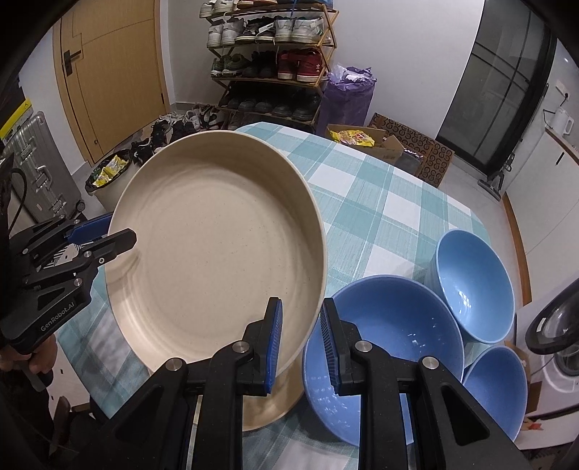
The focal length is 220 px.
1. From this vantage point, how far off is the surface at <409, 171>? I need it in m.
1.003
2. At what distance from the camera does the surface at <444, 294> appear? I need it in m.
0.195
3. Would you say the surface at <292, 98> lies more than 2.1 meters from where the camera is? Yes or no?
no
